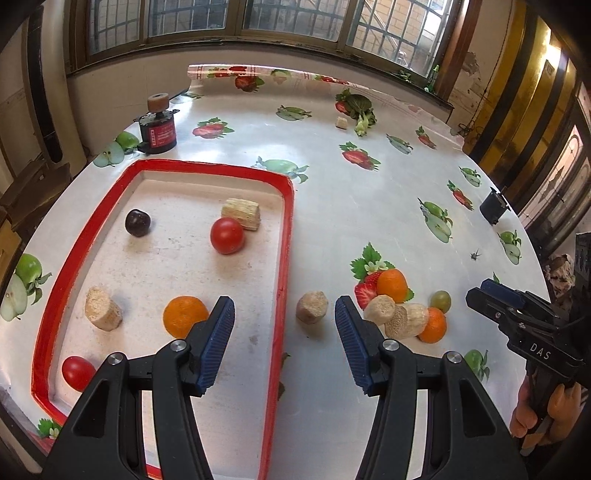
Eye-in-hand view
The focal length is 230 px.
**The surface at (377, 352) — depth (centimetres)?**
It's about 7.2 cm away.

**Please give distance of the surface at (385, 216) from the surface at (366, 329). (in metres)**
About 0.234 m apart.

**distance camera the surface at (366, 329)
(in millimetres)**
Roughly 87 mm.

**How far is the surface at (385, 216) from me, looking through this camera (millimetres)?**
284 mm or so.

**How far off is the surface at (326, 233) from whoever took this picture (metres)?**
Estimated at 0.248 m.

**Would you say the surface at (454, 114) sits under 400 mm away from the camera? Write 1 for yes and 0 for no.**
0

